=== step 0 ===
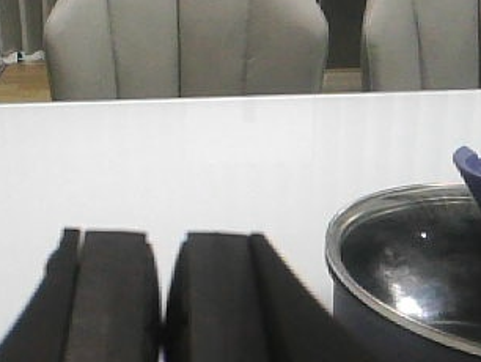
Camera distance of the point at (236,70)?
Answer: 1.35 m
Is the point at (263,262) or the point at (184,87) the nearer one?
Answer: the point at (263,262)
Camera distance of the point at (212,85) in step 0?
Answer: 1.37 m
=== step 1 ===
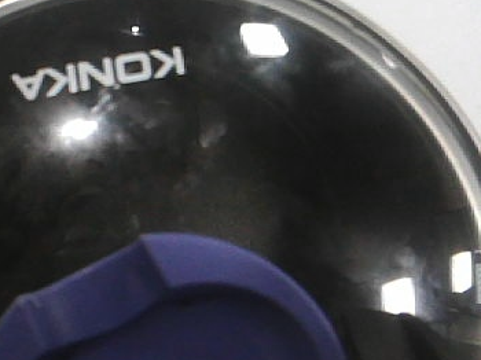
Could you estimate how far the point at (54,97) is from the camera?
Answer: 0.15 m
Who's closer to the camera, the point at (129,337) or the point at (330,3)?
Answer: the point at (129,337)
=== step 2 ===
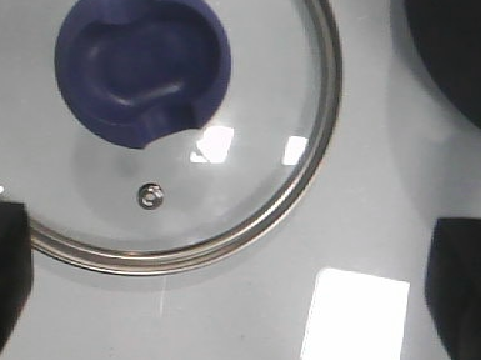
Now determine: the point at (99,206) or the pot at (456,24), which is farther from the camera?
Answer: the point at (99,206)
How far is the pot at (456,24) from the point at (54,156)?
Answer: 0.17 m
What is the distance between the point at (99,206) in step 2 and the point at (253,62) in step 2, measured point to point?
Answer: 0.09 m
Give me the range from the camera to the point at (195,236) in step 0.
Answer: 0.11 m
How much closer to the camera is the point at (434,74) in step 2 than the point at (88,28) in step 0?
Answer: 0.99 m
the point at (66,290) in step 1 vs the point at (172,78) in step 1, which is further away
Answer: the point at (172,78) in step 1
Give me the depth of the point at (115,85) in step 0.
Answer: 1.32 m
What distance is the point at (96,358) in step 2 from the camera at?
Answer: 0.27 m
